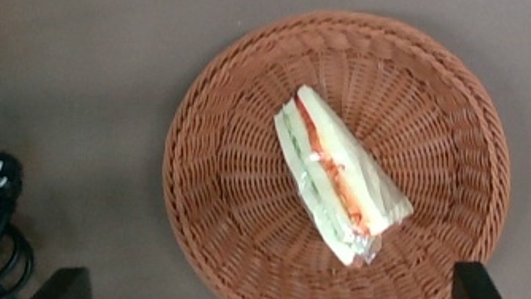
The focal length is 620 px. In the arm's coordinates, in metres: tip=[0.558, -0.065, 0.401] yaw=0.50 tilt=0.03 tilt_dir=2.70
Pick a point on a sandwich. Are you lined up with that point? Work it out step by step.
Sandwich: pixel (336, 178)
Spot straight below the gripper: (345, 64)
Gap right in the picture ≈ -0.005 m
Gap up in the picture ≈ -0.078 m
Picture right, in the arm's axes = (cos(yaw), sin(yaw)) = (cos(0.50), sin(0.50)) = (0.878, 0.479)
Picture up, in the arm's axes = (-sin(yaw), cos(yaw)) = (-0.479, 0.878)
Move = gap right × picture right + gap up × picture up = -0.005 × (0.878, 0.479) + (-0.078) × (-0.479, 0.878) = (0.033, -0.071) m
New position = tip + move = (0.558, -0.065) + (0.033, -0.071) = (0.591, -0.136) m
Length of the move = √(0.033² + (-0.071)²) = 0.078 m
Lined up (within 0.02 m)? 0.078 ≥ 0.02, so no
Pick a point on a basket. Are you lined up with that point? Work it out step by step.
Basket: pixel (223, 232)
Spot straight below the gripper: (345, 64)
Gap right in the picture ≈ -0.113 m
Gap up in the picture ≈ -0.154 m
Picture right, in the arm's axes = (cos(yaw), sin(yaw)) = (cos(0.50), sin(0.50)) = (0.878, 0.479)
Picture up, in the arm's axes = (-sin(yaw), cos(yaw)) = (-0.479, 0.878)
Move = gap right × picture right + gap up × picture up = -0.113 × (0.878, 0.479) + (-0.154) × (-0.479, 0.878) = (-0.025, -0.189) m
New position = tip + move = (0.558, -0.065) + (-0.025, -0.189) = (0.533, -0.254) m
Length of the move = √((-0.025)² + (-0.189)²) = 0.191 m
Lined up (within 0.02 m)? 0.191 ≥ 0.02, so no
